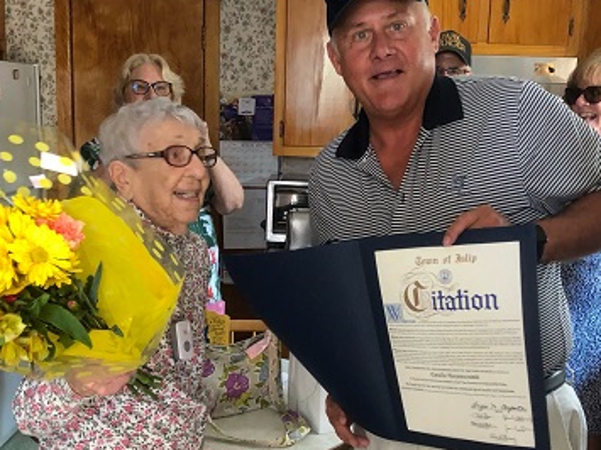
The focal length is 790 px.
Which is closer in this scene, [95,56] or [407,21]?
[407,21]

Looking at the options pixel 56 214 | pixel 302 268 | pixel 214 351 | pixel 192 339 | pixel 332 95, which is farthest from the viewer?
pixel 332 95

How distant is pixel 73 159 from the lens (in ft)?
3.71

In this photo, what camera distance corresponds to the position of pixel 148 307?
3.57 feet

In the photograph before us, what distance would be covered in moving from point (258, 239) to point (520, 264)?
2.94m

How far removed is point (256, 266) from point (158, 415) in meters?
0.33

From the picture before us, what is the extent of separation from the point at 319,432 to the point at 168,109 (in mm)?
932

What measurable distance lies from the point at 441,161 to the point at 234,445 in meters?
0.94

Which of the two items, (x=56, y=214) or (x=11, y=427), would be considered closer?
(x=56, y=214)

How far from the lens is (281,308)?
1.33 meters

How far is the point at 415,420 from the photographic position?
1.30 metres

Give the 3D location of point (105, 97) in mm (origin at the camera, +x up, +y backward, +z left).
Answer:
(655, -4100, 1002)

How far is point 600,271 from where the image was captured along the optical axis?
2.37m

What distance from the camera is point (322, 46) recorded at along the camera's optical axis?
3.61 metres

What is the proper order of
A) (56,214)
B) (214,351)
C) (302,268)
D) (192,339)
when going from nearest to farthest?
(56,214)
(302,268)
(192,339)
(214,351)

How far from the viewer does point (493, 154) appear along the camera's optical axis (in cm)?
131

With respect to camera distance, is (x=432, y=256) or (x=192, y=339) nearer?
(x=432, y=256)

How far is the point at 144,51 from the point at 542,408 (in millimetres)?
3319

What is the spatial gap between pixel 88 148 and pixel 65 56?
1644 millimetres

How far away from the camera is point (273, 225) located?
3.71 metres

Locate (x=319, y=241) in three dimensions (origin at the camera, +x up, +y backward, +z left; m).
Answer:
(-0.03, -1.61, -0.04)

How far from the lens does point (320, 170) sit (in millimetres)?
1539

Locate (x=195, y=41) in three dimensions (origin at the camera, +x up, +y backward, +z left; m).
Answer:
(0.92, -4.02, 0.53)
